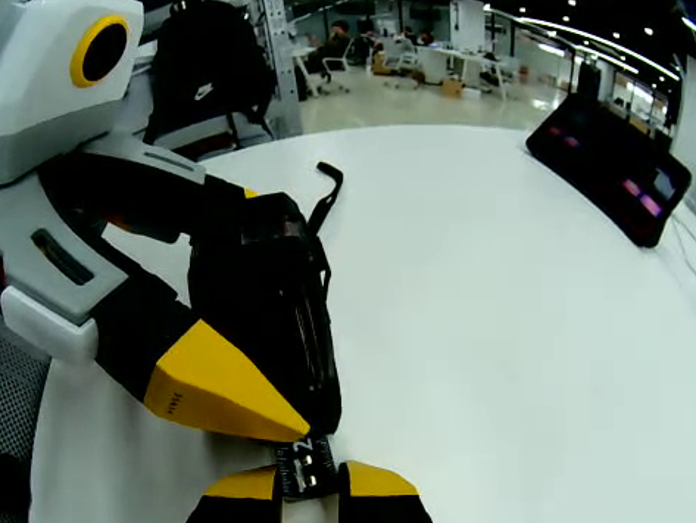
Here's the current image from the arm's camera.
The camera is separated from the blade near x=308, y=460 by 9.7 cm.
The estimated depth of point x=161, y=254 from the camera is 24.9 cm.
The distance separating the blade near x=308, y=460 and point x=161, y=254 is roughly 23.4 cm.
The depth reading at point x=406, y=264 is 20.8 cm.
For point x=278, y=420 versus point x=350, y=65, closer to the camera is point x=278, y=420.
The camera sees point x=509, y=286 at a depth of 19.0 cm.
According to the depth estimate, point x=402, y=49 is 380.2 cm from the camera.
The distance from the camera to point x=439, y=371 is 15.1 cm.
